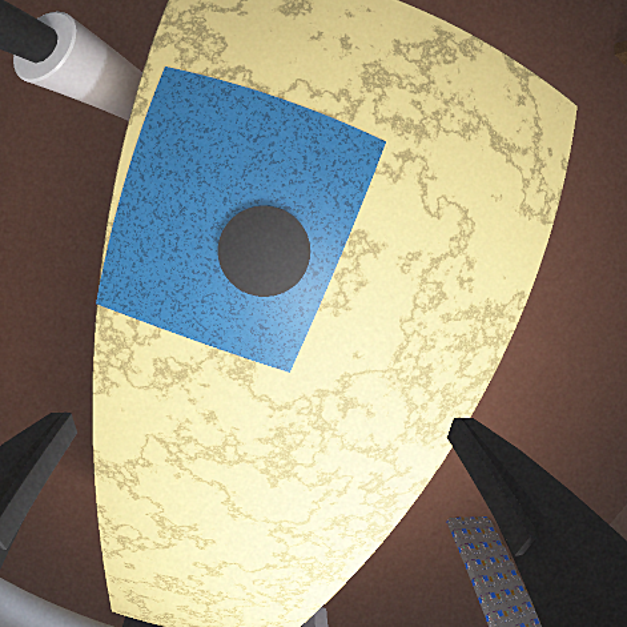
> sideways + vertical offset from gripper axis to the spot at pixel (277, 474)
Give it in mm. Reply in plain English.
It needs 17 millimeters right and 313 millimeters down.
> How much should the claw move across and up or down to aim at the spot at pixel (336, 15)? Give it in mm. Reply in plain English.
Move 73 millimeters right and 248 millimeters up.
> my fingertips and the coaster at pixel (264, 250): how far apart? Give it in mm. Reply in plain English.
The gap is 280 millimeters.
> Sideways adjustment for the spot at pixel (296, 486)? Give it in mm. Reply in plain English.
44 millimeters right to line up with the spot at pixel (296, 486).
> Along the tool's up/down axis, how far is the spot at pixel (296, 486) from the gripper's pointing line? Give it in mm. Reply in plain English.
Estimate: 339 millimeters down.
